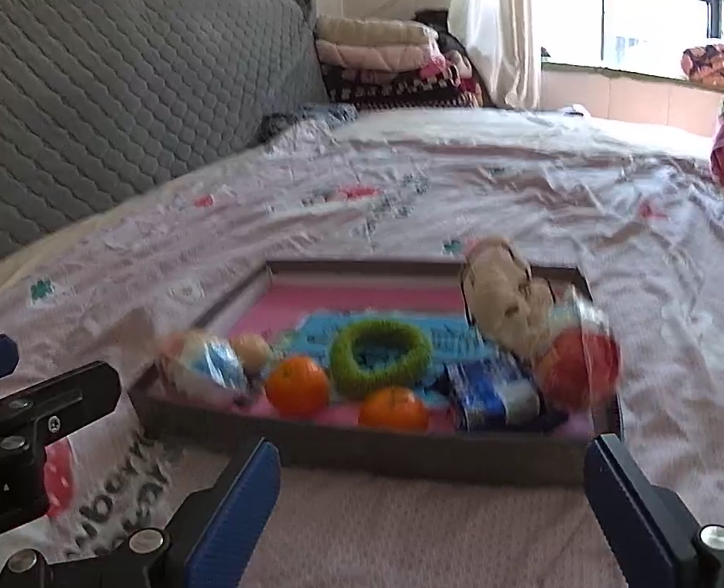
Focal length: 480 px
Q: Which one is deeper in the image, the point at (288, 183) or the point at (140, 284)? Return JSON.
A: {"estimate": "point at (288, 183)"}
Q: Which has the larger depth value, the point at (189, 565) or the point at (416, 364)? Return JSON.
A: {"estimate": "point at (416, 364)"}
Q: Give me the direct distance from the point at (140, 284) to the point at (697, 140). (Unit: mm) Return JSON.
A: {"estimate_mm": 1635}
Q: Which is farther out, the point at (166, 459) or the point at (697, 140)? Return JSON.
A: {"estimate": "point at (697, 140)"}
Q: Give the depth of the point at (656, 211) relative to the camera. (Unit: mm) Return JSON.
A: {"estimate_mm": 575}
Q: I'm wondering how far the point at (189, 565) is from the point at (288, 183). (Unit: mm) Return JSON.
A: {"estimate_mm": 771}
